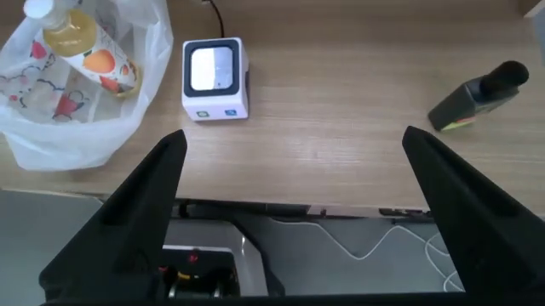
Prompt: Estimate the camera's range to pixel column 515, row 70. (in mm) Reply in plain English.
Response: The depth of pixel column 515, row 70 is 303mm.

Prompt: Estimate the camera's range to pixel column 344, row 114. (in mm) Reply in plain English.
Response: The depth of pixel column 344, row 114 is 450mm.

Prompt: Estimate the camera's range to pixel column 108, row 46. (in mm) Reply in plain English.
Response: The depth of pixel column 108, row 46 is 398mm.

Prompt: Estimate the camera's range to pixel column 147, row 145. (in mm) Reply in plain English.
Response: The depth of pixel column 147, row 145 is 457mm.

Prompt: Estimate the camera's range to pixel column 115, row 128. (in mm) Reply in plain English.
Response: The depth of pixel column 115, row 128 is 395mm.

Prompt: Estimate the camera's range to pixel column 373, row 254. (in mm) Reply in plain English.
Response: The depth of pixel column 373, row 254 is 1065mm.

